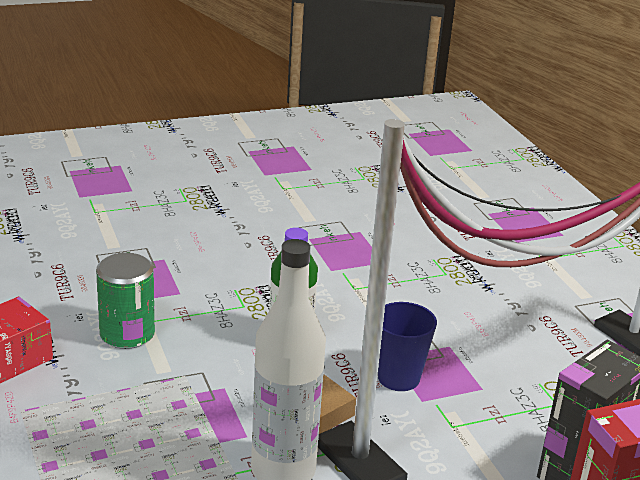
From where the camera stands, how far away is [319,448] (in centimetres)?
129.2

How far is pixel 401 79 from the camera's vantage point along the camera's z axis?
3061mm

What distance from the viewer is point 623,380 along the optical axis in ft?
3.905

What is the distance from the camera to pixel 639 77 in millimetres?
3358

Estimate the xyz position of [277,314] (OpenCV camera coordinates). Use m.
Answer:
(-0.045, 0.078, 1.139)

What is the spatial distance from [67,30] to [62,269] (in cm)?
361.9

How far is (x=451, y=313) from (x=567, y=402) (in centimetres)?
37.6

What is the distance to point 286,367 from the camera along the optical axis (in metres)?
1.145

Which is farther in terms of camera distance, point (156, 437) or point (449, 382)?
point (449, 382)

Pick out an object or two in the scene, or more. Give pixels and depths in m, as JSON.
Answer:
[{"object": "can", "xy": [125, 300], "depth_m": 1.398}]

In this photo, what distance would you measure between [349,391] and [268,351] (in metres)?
0.276

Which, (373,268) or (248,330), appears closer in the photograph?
(373,268)

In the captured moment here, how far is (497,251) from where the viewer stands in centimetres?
171.9

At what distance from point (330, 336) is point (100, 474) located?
0.394 meters

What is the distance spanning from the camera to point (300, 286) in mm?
1122

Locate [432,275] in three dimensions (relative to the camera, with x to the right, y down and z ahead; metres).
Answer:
(0.171, 0.054, 1.646)

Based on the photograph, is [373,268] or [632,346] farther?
[632,346]

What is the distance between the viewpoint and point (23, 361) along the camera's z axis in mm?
1377
